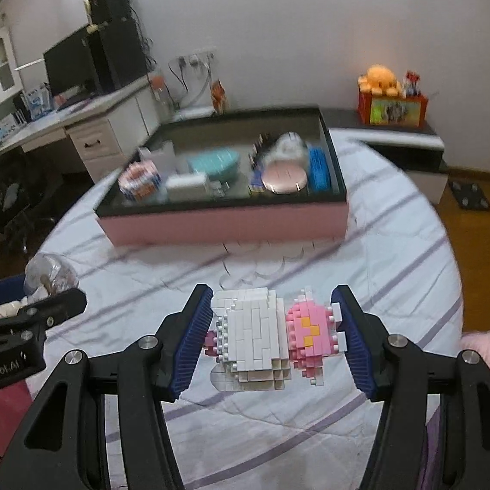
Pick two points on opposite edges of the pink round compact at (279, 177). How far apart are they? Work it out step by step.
Physical size ≈ 4.5 cm
Opposite edges: (261, 177), (306, 177)
Apparent size = 306 - 261 = 45 px
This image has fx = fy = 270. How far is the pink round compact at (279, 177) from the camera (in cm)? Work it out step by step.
Depth = focal length × physical size / apparent size = 270 × 4.5 / 45 = 27.0 cm
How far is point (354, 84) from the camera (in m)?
1.217
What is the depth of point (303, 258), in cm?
25.5
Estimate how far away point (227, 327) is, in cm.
9.5
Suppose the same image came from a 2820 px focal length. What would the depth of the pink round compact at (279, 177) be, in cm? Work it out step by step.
Depth = focal length × physical size / apparent size = 2820 × 4.5 / 45 = 282.0 cm
